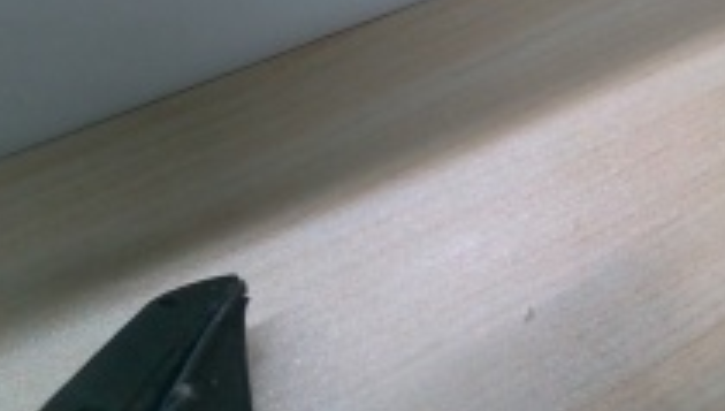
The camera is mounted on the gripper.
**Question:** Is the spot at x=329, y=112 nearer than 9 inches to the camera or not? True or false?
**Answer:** true

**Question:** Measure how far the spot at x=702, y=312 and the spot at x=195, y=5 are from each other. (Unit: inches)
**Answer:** 3.6 inches

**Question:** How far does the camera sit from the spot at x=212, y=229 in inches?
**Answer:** 4.6 inches

